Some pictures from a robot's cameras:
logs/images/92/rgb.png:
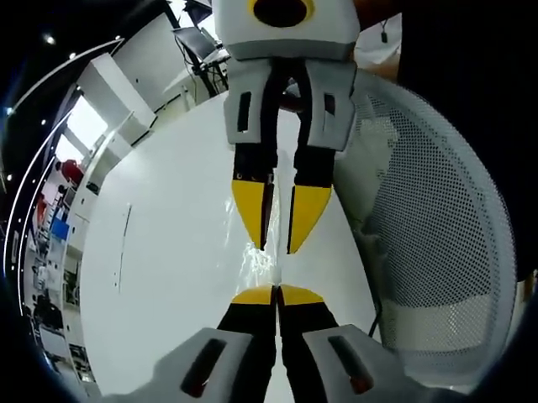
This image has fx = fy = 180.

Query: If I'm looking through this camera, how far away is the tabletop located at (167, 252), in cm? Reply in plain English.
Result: Somewhere near 31.7 cm.
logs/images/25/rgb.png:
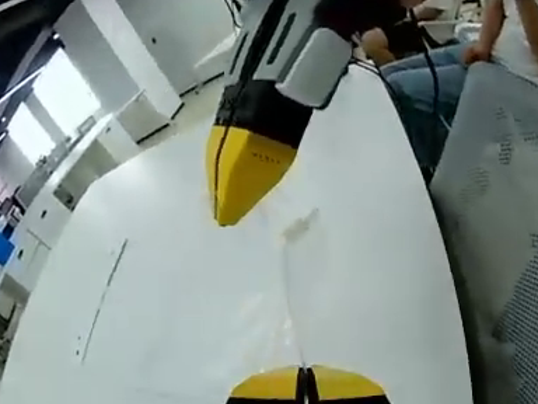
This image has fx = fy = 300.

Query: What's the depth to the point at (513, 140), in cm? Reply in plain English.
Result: Looks like 18.5 cm.
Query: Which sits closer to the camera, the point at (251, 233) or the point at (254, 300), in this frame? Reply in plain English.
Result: The point at (254, 300) is nearer the lens.
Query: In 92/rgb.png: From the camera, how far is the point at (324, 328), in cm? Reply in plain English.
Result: Maybe 6.0 cm.
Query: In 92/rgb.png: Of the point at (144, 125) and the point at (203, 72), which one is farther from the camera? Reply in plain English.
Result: The point at (144, 125) is the farther one.
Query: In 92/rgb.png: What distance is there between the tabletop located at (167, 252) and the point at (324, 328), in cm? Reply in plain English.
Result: It comes to 35.9 cm.
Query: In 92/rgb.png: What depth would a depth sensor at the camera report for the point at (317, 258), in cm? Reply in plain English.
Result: Roughly 23.3 cm.
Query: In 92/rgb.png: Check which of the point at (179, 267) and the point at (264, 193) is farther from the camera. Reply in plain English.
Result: I'd go with the point at (179, 267).
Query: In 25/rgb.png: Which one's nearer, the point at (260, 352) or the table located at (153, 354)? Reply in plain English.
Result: The point at (260, 352) is closer.
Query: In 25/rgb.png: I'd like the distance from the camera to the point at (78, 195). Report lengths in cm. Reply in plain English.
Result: 290.1 cm.
